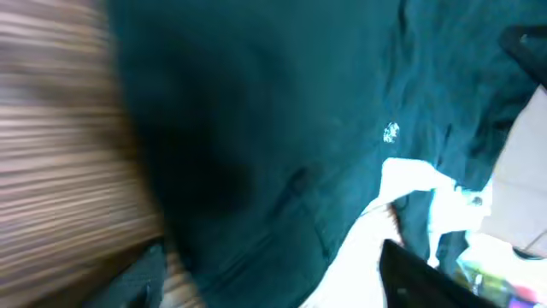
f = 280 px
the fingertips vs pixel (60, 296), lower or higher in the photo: Higher.
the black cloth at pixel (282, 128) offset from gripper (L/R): Right by 0.5 centimeters.
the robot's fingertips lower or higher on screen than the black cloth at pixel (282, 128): Lower.
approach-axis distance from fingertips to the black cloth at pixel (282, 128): 5.9 centimeters.
